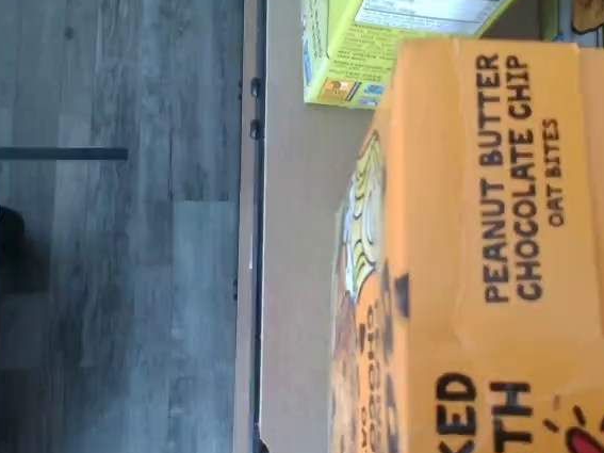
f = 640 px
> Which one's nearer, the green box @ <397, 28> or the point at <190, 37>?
the green box @ <397, 28>
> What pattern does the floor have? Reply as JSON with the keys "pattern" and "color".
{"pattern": "wood-grain planks", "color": "grey"}
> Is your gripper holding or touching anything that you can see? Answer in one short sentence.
I can't tell, because no gripper fingers are visible in the view.
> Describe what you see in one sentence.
An orange box of peanut butter chocolate chip oat bites is up close over a tan surface, with a yellow-green box behind it and a grey wood-look floor off to the left.
